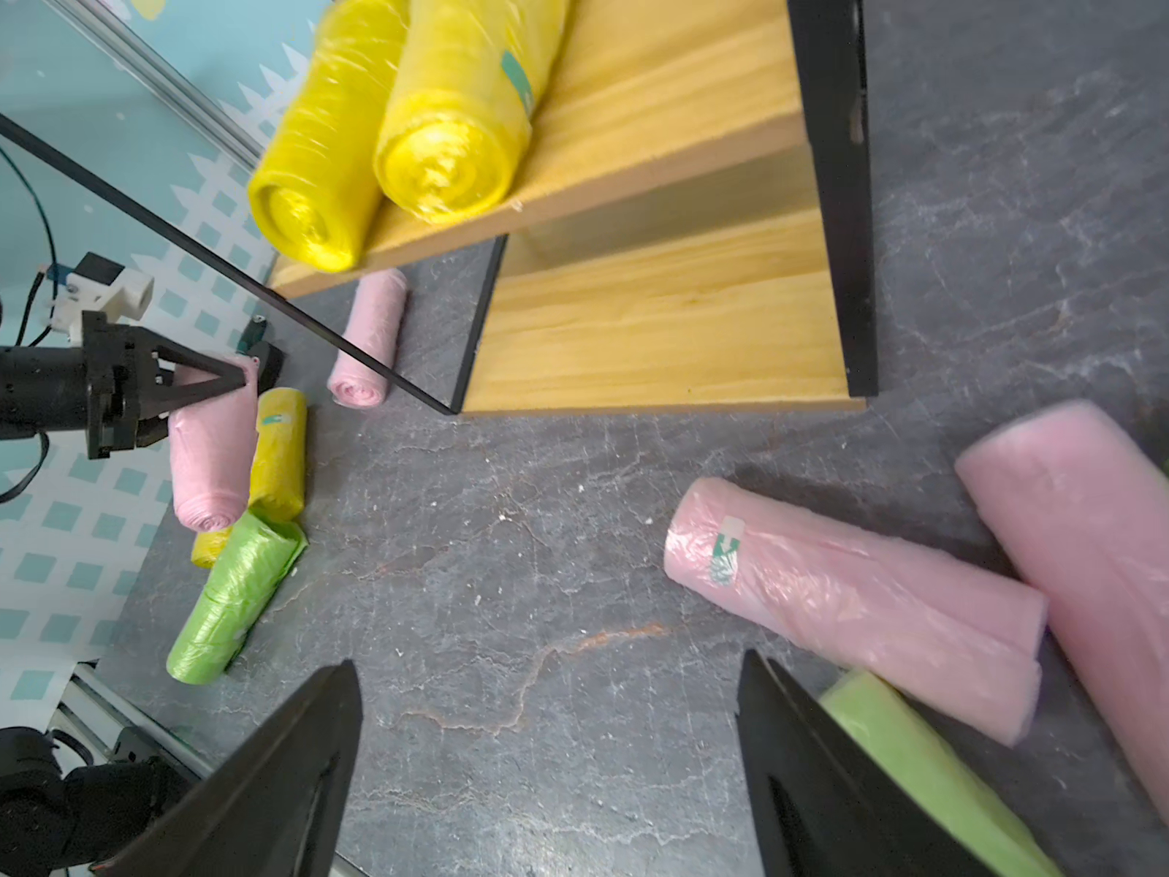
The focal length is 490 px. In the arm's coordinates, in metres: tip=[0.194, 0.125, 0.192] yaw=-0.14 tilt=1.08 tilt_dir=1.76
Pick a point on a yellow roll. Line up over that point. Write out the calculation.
Yellow roll: at (481, 47)
Spot straight below the gripper: (747, 721)
Error right in the picture ≈ -0.008 m
Error up in the picture ≈ 0.183 m
Picture right, in the arm's axes = (cos(yaw), sin(yaw)) = (cos(-0.14), sin(-0.14)) = (0.990, -0.140)
Picture up, in the arm's axes = (-sin(yaw), cos(yaw)) = (0.140, 0.990)
Move = error right × picture right + error up × picture up = -0.008 × (0.990, -0.140) + 0.183 × (0.140, 0.990) = (0.018, 0.182) m
New position = tip + move = (0.194, 0.125) + (0.018, 0.182) = (0.212, 0.307) m
Distance to move = √(0.018² + 0.182²) = 0.183 m
Lined up before the move (within 0.02 m)? 0.183 ≥ 0.02, so no
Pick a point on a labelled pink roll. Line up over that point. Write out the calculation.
Labelled pink roll: at (1089, 473)
Spot straight below the gripper: (747, 721)
Error right in the picture ≈ 0.135 m
Error up in the picture ≈ 0.067 m
Picture right, in the arm's axes = (cos(yaw), sin(yaw)) = (cos(-0.14), sin(-0.14)) = (0.990, -0.140)
Picture up, in the arm's axes = (-sin(yaw), cos(yaw)) = (0.140, 0.990)
Move = error right × picture right + error up × picture up = 0.135 × (0.990, -0.140) + 0.067 × (0.140, 0.990) = (0.143, 0.047) m
New position = tip + move = (0.194, 0.125) + (0.143, 0.047) = (0.337, 0.172) m
Distance to move = √(0.143² + 0.047²) = 0.151 m
Lined up before the move (within 0.02 m)? 0.151 ≥ 0.02, so no
